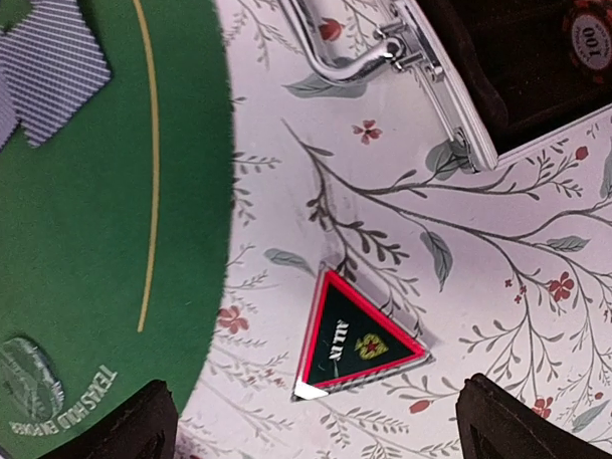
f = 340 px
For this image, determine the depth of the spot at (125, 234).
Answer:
0.148 metres.
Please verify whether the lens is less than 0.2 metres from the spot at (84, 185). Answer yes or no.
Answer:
Yes.
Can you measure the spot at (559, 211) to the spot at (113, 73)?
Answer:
0.228 metres.
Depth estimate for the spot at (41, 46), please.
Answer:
0.134 metres.
